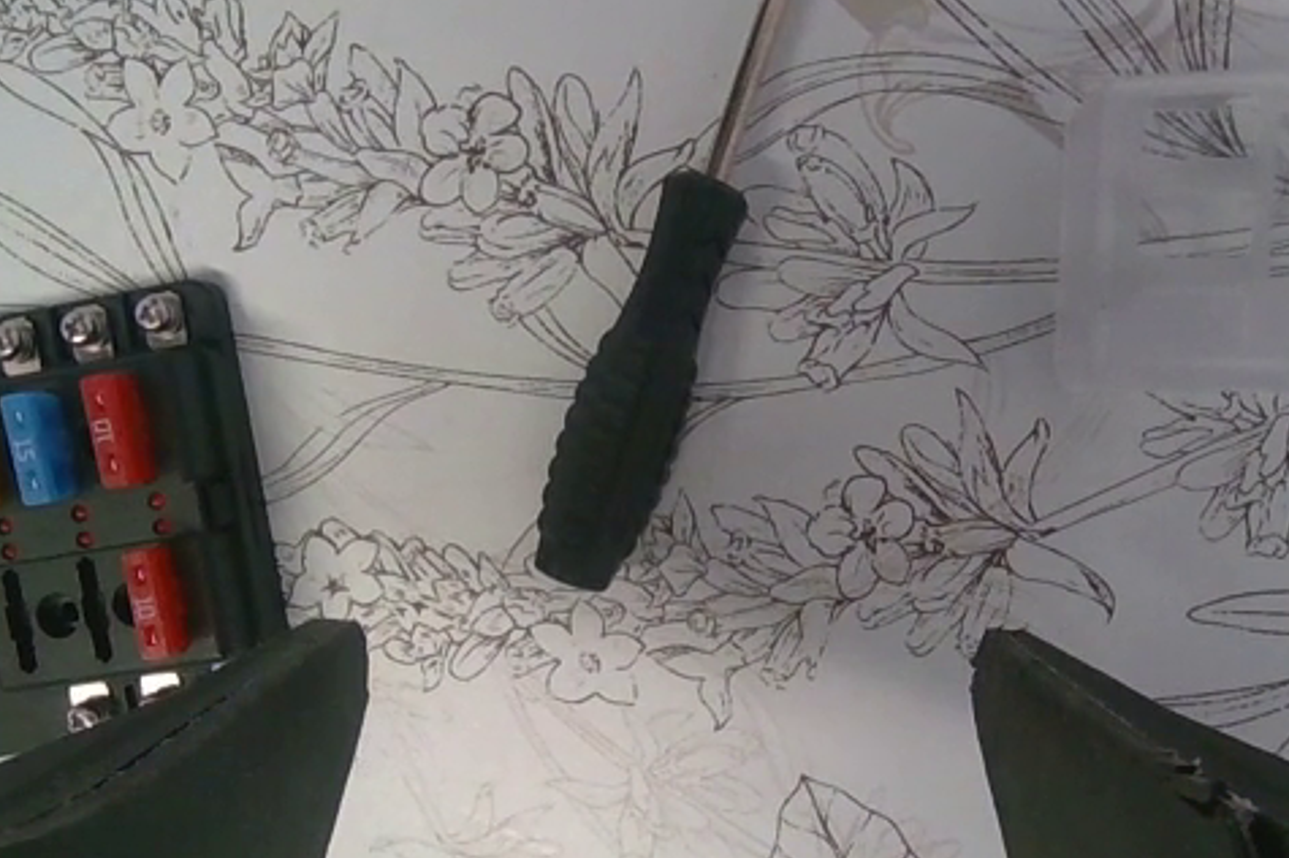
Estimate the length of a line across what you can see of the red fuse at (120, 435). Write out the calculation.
Physical size ≈ 1.9 cm
Endpoints: (107, 372), (131, 484)
Apparent size = sqrt((131 - 107)^2 + (484 - 372)^2) = 115 px
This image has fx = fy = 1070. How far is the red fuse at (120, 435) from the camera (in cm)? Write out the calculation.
Depth = focal length * physical size / apparent size = 1070 * 1.9 / 115 = 17.7 cm
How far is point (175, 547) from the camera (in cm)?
18.8
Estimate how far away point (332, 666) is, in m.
0.13
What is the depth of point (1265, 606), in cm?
19.1
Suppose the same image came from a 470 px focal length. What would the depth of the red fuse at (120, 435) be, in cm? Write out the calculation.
Depth = focal length * physical size / apparent size = 470 * 1.9 / 115 = 7.8 cm
